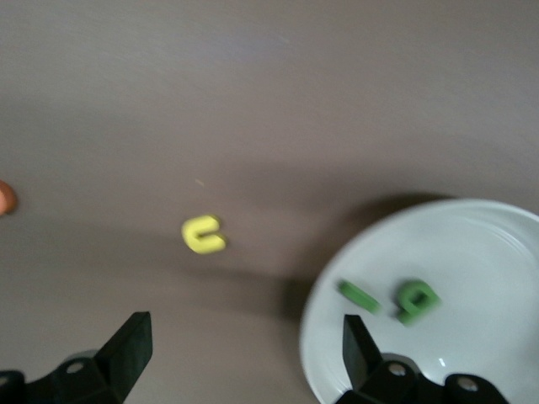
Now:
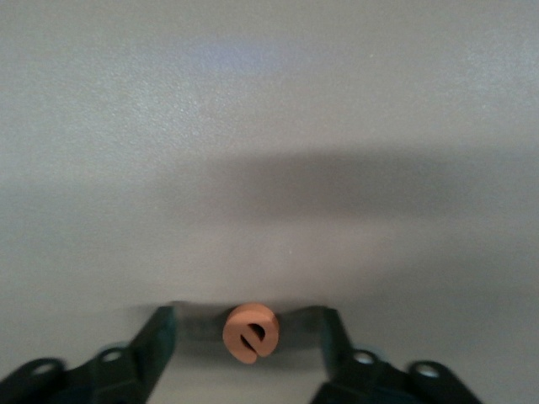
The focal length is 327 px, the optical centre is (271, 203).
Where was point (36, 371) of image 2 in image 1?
on the gripper
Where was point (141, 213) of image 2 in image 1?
out of view
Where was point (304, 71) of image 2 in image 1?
[46, 26]
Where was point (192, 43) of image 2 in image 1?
out of view
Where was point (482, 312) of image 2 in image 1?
[152, 226]
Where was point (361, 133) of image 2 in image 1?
[82, 81]
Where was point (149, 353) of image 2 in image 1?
on the gripper
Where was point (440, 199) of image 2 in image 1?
[130, 140]
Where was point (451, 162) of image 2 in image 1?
[140, 117]
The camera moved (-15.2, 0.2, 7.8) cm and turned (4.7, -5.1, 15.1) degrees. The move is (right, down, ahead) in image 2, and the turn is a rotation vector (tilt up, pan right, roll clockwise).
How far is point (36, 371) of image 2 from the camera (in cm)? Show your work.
In image 1: it moves with the camera, so can't triangulate
Estimated depth ≈ 10.0 cm
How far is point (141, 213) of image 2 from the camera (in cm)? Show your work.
In image 1: out of view, so can't triangulate
Estimated depth ≈ 14.9 cm
